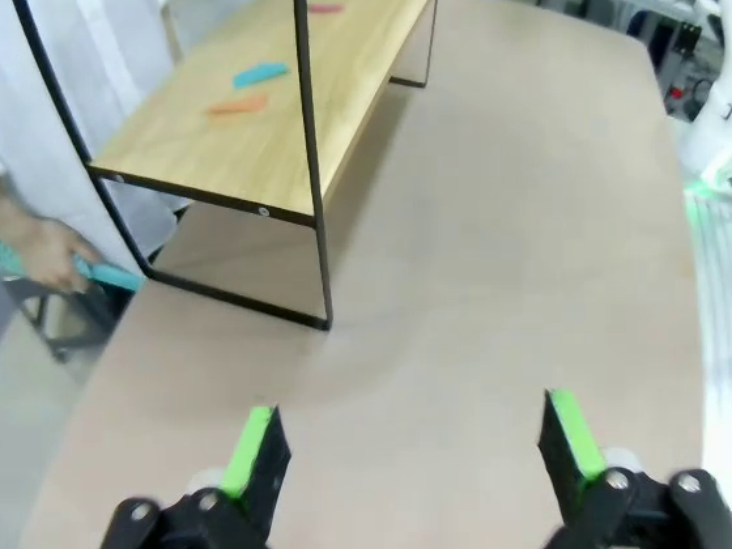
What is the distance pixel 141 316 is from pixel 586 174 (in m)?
0.549

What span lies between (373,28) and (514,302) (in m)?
0.312

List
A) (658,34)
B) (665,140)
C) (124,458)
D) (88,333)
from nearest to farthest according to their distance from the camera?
(124,458)
(665,140)
(88,333)
(658,34)

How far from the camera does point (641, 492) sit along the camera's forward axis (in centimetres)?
8.5

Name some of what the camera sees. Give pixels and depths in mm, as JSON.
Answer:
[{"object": "shelf", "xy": [258, 90], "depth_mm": 376}]

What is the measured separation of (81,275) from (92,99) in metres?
0.246

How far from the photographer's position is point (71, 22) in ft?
1.386

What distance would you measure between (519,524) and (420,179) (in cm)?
38.0

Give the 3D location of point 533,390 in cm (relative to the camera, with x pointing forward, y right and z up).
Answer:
(40.4, 15.2, -10.5)

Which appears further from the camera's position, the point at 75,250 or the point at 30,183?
the point at 75,250

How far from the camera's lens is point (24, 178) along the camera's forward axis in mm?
475

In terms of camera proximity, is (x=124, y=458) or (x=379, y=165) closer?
(x=124, y=458)

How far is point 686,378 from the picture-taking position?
0.405m

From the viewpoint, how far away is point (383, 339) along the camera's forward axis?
430mm

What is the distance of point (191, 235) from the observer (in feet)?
1.625

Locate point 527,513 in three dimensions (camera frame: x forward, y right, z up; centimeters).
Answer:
(34.3, 13.2, -19.8)

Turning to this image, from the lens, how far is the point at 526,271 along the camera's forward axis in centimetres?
47.4

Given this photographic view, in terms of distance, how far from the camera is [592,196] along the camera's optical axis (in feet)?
1.758
